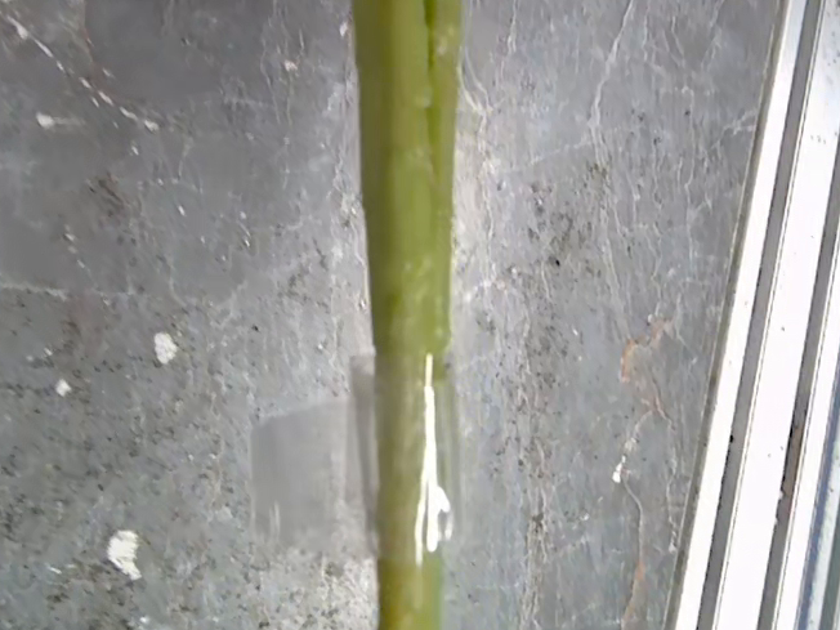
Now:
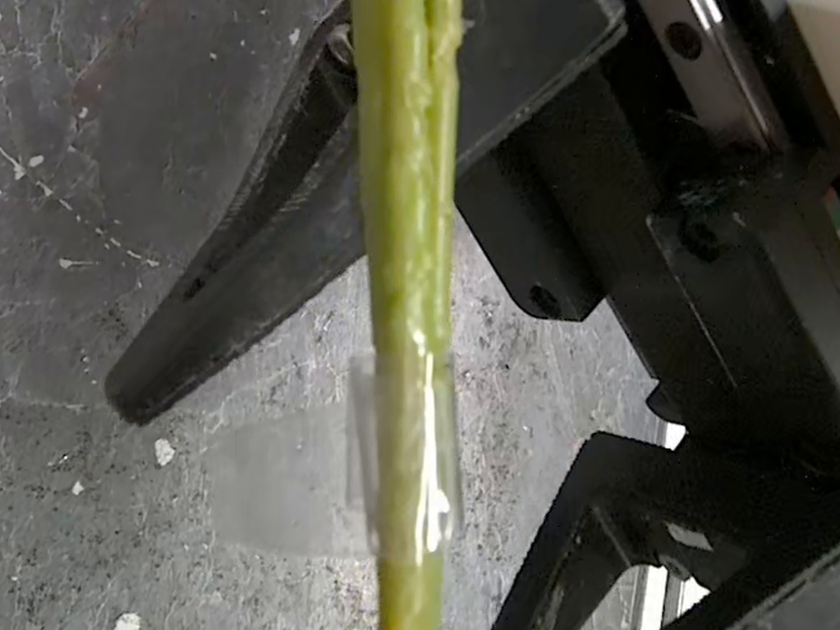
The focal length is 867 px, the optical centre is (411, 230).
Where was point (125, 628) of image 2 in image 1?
[120, 546]
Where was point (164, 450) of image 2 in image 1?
[164, 345]
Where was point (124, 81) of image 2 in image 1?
out of view
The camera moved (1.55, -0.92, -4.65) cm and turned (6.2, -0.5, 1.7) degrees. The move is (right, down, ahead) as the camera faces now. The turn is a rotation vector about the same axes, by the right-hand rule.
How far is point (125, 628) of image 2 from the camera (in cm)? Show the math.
Match in image 1: (120, 546)
Lens distortion: small, but non-square pixels can throw off triangulation
Estimated depth ~ 27.1 cm
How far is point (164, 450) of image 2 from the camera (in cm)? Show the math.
Match in image 1: (164, 345)
Lens distortion: small, but non-square pixels can throw off triangulation
Estimated depth ~ 28.2 cm
